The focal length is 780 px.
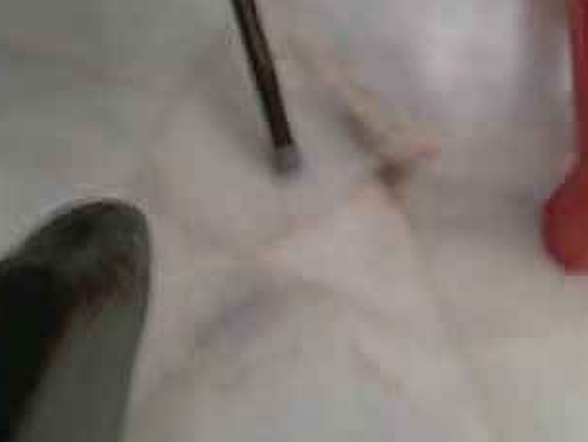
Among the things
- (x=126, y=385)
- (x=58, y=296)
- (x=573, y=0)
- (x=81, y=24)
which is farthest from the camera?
(x=81, y=24)

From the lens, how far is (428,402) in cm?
67.2

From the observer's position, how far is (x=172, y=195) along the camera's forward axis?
2.449ft

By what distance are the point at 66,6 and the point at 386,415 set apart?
20.67 inches

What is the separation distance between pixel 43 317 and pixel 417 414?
636 mm

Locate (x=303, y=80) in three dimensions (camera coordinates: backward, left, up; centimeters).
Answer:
(-74.9, -0.9, 13.8)

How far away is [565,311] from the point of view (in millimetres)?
674

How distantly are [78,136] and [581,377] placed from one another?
1.737 feet

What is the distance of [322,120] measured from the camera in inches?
28.98

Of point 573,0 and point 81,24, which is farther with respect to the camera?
point 81,24

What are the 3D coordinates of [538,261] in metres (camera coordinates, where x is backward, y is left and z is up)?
(-0.684, -0.218, -0.035)

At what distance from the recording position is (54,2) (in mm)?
813

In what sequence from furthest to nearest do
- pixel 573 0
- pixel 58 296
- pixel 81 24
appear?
pixel 81 24
pixel 573 0
pixel 58 296

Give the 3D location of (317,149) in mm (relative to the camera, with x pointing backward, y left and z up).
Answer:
(-729, -22, 68)

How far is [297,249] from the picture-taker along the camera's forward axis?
71.2cm

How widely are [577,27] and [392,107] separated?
7.15 inches

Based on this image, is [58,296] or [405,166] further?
[405,166]

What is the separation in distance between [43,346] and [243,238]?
2.155 feet

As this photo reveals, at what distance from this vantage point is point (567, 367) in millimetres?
665

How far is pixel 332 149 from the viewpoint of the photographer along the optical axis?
2.385 ft

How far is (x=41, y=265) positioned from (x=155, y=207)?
0.680 m

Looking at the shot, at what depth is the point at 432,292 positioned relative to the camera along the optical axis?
2.261 ft

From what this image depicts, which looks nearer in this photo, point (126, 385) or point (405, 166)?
point (126, 385)
